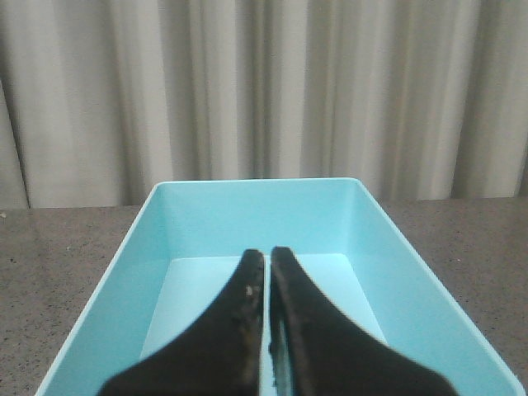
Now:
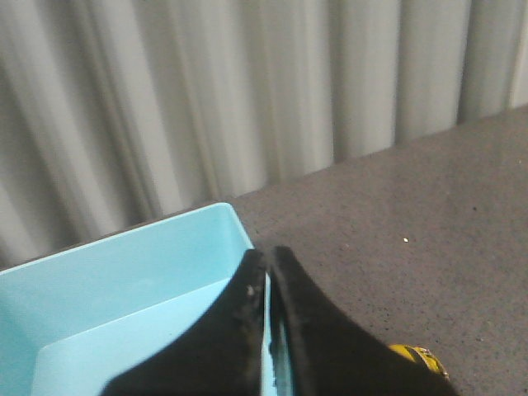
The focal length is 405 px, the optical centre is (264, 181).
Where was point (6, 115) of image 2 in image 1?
[189, 85]
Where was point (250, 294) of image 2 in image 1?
on the gripper
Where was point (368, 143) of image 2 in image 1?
[489, 190]
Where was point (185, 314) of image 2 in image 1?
hidden
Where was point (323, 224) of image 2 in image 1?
[434, 240]
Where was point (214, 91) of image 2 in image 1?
[354, 104]
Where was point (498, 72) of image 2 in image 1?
out of view
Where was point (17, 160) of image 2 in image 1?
[185, 122]
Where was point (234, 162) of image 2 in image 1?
[354, 172]
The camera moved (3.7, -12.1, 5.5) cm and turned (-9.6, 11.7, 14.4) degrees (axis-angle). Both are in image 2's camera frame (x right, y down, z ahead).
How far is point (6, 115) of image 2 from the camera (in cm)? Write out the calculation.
In image 1: (189, 85)
Lens distortion: small
With the camera's turn undone = (189, 85) rotated by (9.6, -11.7, -14.4) degrees = (58, 37)
Shift in y = 37 - 115 = -78 px
Pixels from centre = 37 - 181 = -144 px
Depth = (focal length · move down - pixels from centre · move ahead) / shift = (405 · (-12.1) - (-144) · 5.5) / (-78) = (-4900.5 - (-792)) / (-78) = -4108.5 / (-78) = 52.7 cm
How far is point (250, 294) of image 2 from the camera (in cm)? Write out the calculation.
In image 1: it moves with the camera, so can't triangulate
Depth by eye ≈ 8.4 cm
